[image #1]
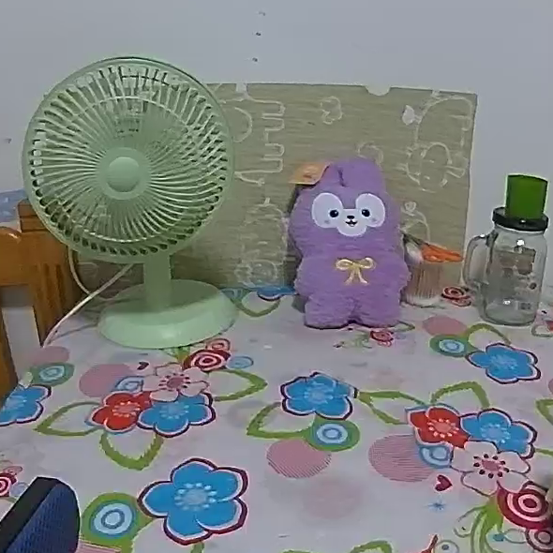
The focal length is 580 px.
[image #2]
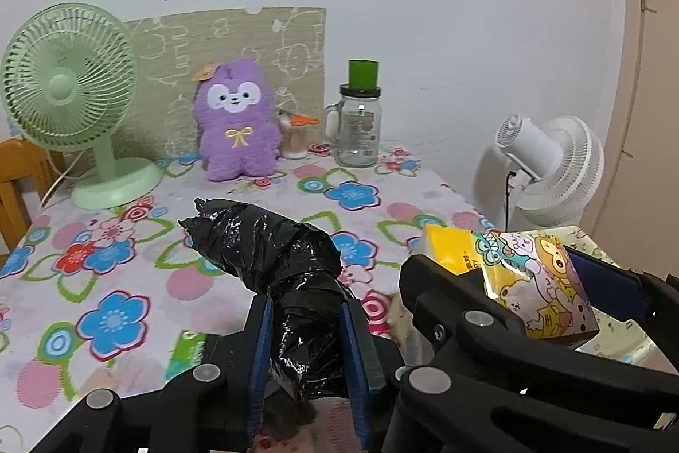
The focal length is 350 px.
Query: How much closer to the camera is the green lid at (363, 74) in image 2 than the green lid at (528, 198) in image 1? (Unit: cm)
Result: 11 cm
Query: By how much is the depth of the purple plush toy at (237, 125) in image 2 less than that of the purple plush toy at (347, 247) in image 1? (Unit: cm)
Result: 13 cm
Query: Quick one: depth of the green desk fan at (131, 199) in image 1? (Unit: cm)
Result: 54 cm
